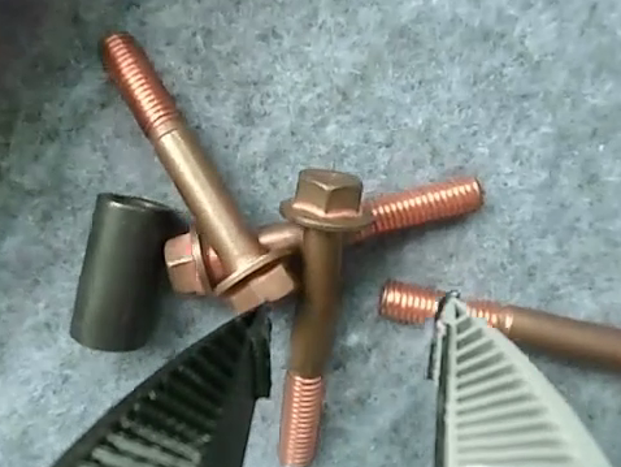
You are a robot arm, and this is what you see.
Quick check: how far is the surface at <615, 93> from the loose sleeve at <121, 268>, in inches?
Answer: That's roughly 4.8 inches.
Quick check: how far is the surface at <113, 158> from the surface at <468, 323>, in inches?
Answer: That's roughly 3.6 inches.
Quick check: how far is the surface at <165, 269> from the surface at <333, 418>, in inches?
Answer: That's roughly 2.2 inches.
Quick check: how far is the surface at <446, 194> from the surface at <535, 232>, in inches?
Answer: That's roughly 1.0 inches.
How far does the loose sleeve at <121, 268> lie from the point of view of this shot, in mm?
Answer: Looks like 133 millimetres.
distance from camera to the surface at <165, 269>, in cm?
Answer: 14.5 centimetres or so.
